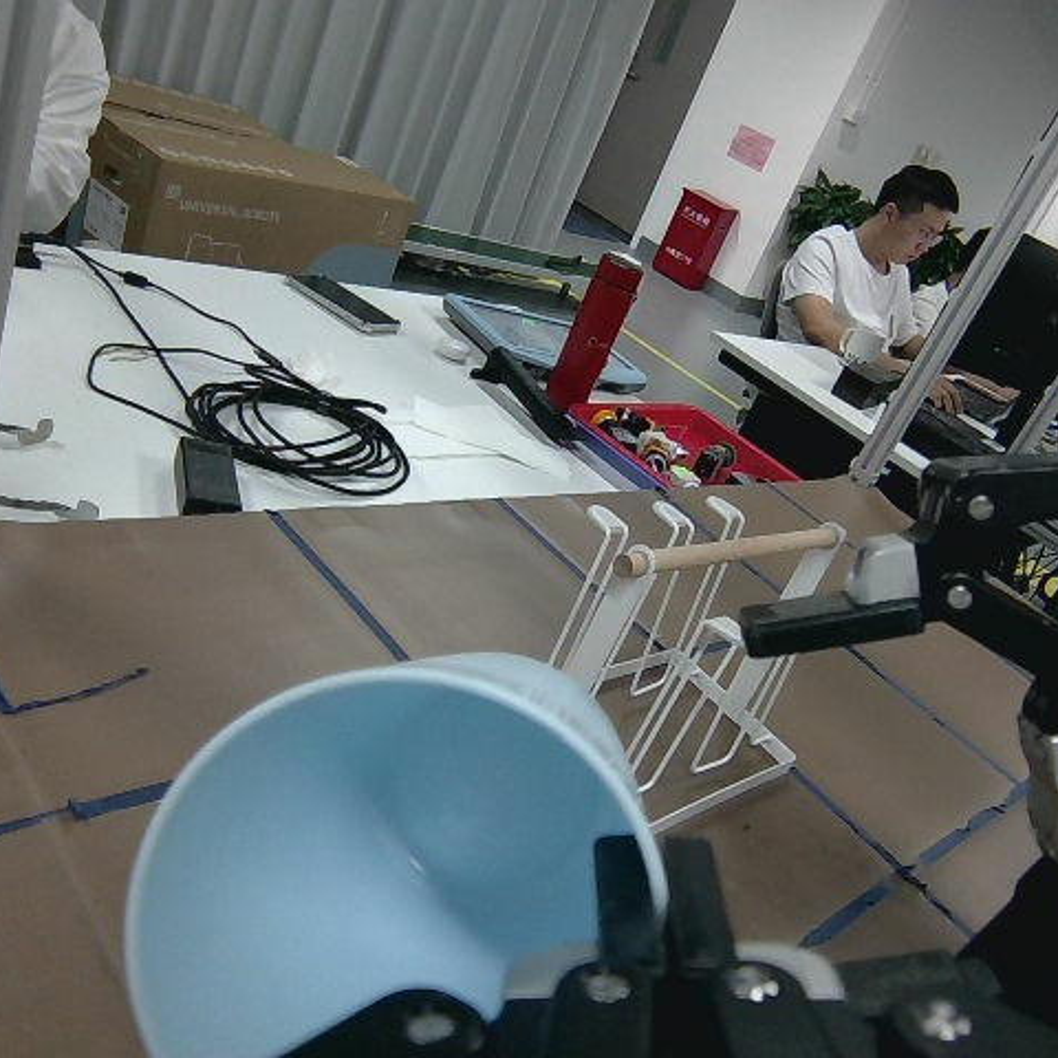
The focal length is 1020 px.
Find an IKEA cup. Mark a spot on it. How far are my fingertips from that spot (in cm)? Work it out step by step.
Where the fingertips would meet: at (668, 899), depth: about 16.0 cm
IKEA cup: at (386, 832), depth: about 20.6 cm
Forward = object depth - fingertip depth = 20.6 - 16.0 = 4.6 cm
Right of the fingertips: about -5.3 cm
Down from the fingertips: about 0.3 cm
Straight-line distance = sqrt(forward^2 + right^2 + down^2) = sqrt(4.6^2 + (-5.3)^2 + 0.3^2) = 7.0 cm
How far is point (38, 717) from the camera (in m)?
0.525
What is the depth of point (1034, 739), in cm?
22.1
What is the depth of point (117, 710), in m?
0.551
